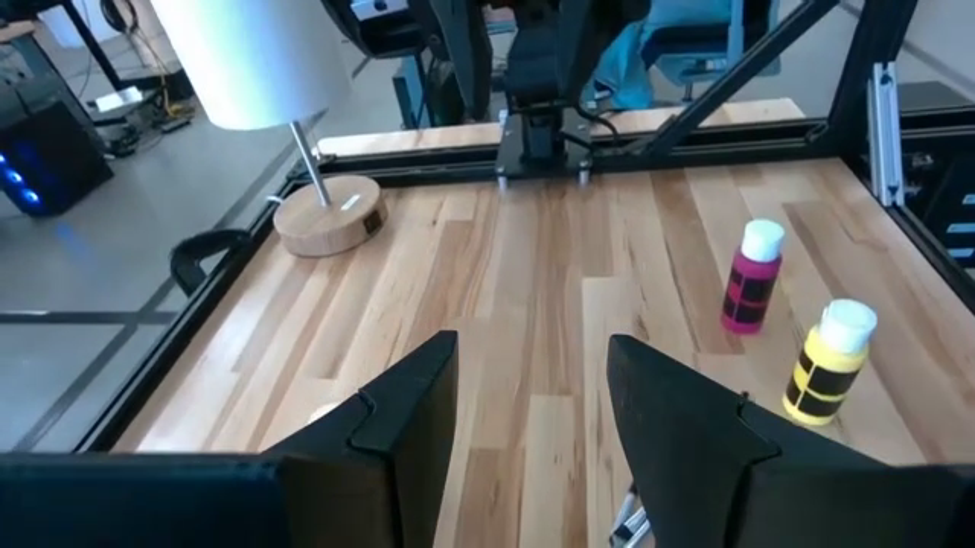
How far left/right must the TCP travel to sit in line with the yellow pot at [823, 363]?
Answer: The side offset from the fingertips to the yellow pot at [823, 363] works out to 8 inches to the right.
What side-to-side motion aligns the claw with the magenta pot at [750, 277]?
Answer: The left-right offset of the magenta pot at [750, 277] with respect to the end effector is 7 inches to the right.
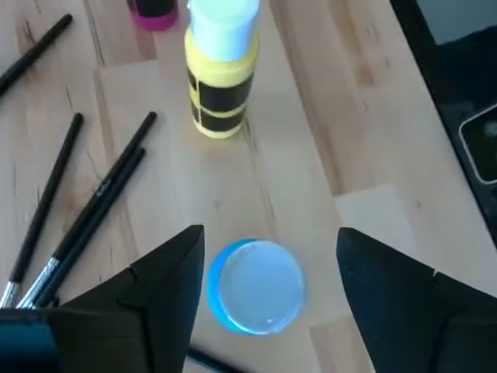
How far left/right must the TCP travel to sit in line with the brushes at [83, 230]?
Answer: The side offset from the fingertips to the brushes at [83, 230] works out to 4 inches to the left.
